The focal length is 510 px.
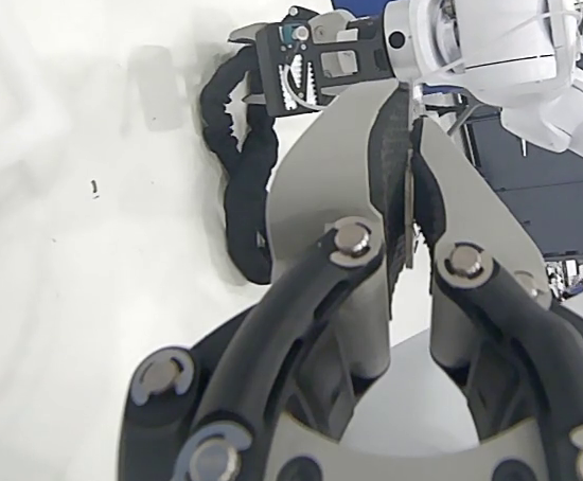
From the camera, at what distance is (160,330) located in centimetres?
41.3

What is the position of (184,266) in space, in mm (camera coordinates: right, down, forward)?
(-81, 18, 438)

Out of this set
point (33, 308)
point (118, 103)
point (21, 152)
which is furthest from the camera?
point (118, 103)

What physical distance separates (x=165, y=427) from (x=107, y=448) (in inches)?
12.54

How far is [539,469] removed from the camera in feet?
0.209

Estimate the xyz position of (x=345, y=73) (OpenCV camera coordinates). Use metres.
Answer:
(0.037, -0.123, 0.369)

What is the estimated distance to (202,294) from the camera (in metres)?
0.454

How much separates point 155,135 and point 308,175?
0.326 meters

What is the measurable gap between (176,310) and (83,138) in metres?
0.147

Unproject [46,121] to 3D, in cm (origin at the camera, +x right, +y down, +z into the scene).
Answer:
(-12.6, -6.2, 28.3)

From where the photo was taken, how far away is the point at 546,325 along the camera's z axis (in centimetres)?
7.6

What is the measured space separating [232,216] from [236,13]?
21.5 centimetres

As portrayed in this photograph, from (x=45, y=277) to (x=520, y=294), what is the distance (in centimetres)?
30.9

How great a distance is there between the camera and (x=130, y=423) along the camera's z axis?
8.2 centimetres

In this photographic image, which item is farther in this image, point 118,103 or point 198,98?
point 198,98

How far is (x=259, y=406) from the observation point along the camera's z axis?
0.247 feet

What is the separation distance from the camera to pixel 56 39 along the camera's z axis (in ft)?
1.112

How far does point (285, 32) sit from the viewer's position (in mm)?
356

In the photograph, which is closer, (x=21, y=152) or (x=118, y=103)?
(x=21, y=152)

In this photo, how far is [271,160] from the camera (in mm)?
486

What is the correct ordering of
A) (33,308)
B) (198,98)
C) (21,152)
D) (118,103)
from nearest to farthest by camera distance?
(21,152)
(33,308)
(118,103)
(198,98)

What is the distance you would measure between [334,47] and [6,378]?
0.278m
